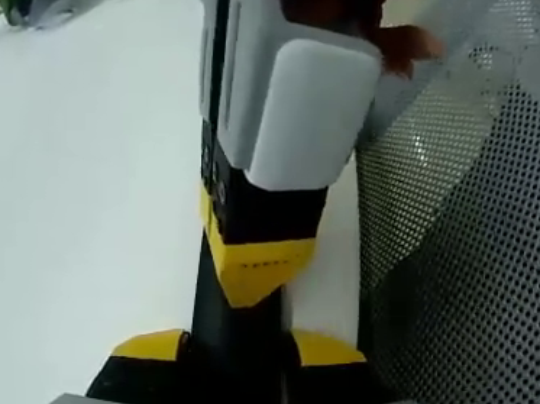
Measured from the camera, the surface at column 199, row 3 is 38.8 centimeters away.
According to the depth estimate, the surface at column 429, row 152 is 17.2 centimeters from the camera.
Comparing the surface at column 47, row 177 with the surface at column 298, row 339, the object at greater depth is the surface at column 47, row 177.
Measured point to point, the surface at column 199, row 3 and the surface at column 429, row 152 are 40.5 centimeters apart.
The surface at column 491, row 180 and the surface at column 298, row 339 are 11.9 centimeters apart.
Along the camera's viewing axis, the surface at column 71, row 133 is 20.1 centimeters out.
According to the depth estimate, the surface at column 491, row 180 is 12.5 centimeters from the camera.
